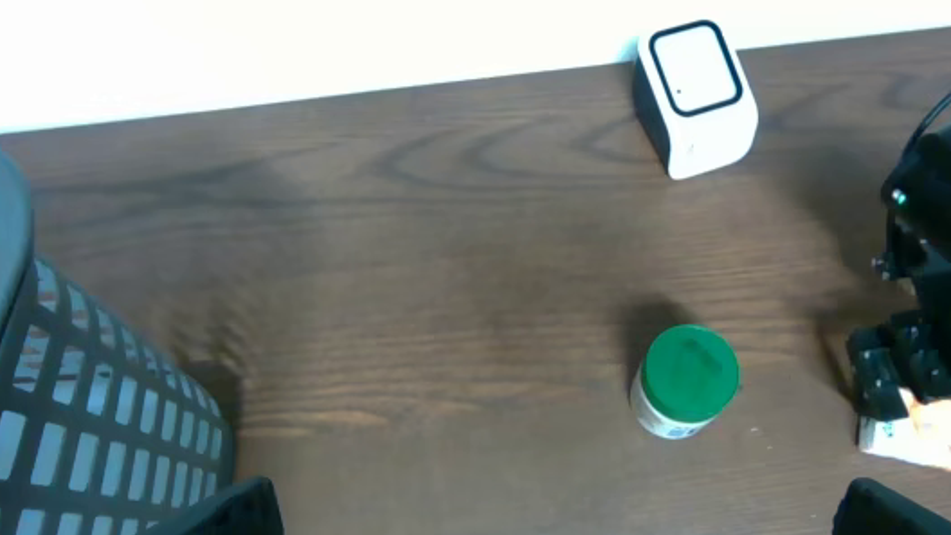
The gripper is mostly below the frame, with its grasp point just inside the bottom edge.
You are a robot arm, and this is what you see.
forward reach from the jaw tips to the basket near (103, 435) (cm) = 15.9
the basket near (103, 435) horizontal offset from tool tip (cm) = 22.4 left
